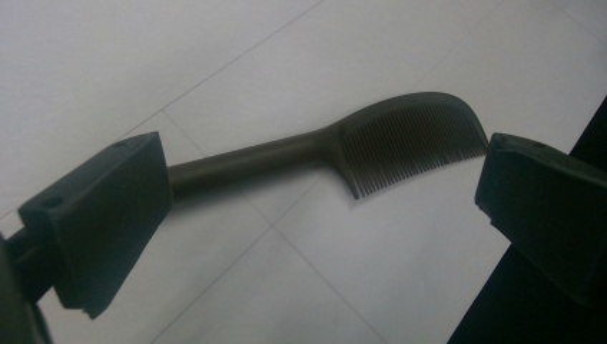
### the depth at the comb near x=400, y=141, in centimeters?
I'd estimate 18.9 centimeters.

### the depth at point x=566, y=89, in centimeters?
I'd estimate 23.3 centimeters.

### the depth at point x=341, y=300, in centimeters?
I'd estimate 16.1 centimeters.

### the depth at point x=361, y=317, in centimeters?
I'd estimate 16.0 centimeters.

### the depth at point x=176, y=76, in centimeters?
I'd estimate 18.9 centimeters.

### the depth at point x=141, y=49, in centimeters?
I'd estimate 19.1 centimeters.

